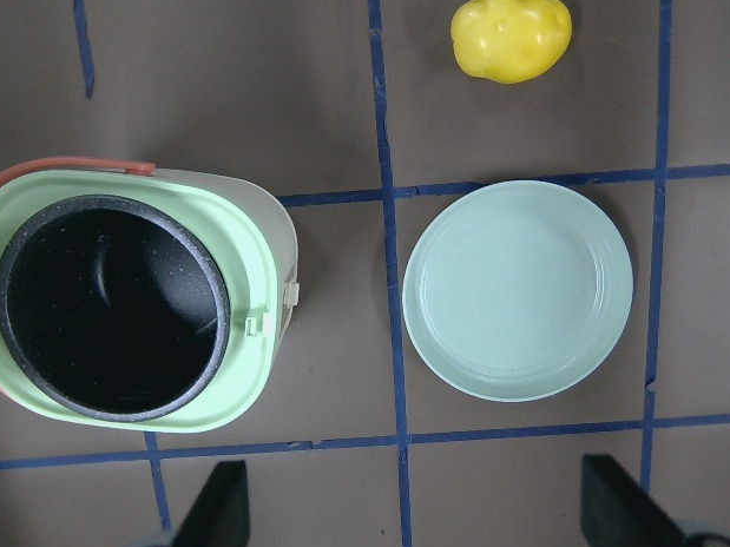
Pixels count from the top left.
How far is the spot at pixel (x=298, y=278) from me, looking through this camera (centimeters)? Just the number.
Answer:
50.0
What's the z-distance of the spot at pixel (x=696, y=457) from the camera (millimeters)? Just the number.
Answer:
532
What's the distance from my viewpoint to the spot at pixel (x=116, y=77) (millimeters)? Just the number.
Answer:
463
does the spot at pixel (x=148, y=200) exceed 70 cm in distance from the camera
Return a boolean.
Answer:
false
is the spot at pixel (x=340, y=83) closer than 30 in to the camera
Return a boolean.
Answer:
true
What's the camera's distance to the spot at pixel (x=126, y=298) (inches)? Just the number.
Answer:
17.2
